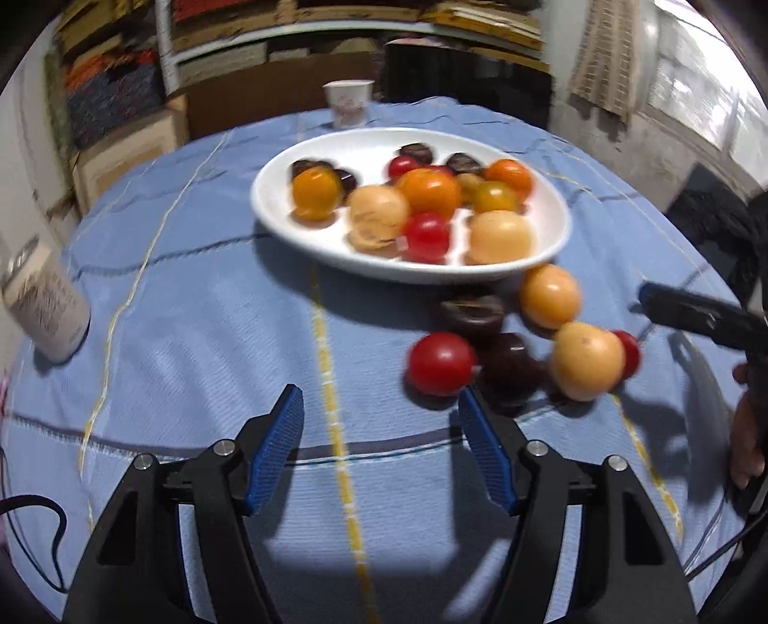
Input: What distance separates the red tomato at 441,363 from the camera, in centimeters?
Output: I'd say 12cm.
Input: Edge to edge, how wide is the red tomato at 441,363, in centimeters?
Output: Around 3cm, I'd say.
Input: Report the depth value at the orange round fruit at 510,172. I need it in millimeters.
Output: It's roughly 204mm from the lens.
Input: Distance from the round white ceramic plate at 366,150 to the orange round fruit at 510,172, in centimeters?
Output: Somewhere around 16cm.
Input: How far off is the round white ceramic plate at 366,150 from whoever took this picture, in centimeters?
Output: 28cm or so.
